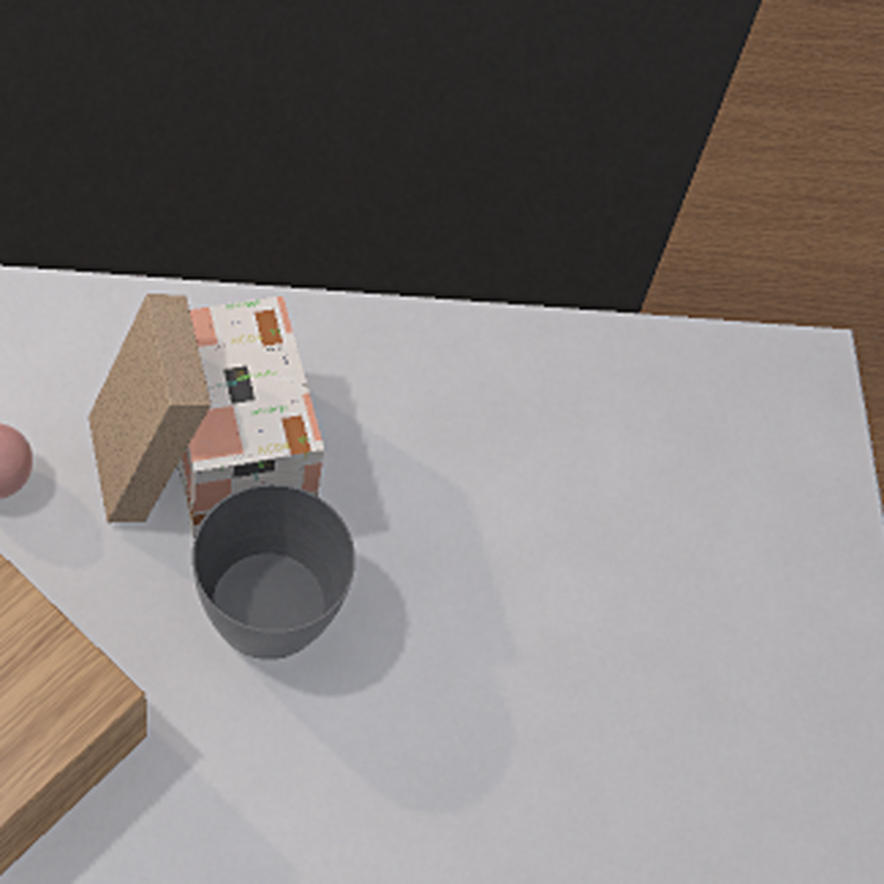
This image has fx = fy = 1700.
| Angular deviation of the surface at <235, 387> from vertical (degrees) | 90 degrees |
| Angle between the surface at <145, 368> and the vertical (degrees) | 18 degrees |
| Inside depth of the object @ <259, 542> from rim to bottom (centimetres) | 5.5 centimetres |
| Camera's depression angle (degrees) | 59 degrees |
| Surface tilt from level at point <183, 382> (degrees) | 17 degrees |
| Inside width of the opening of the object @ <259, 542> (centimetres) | 7.7 centimetres |
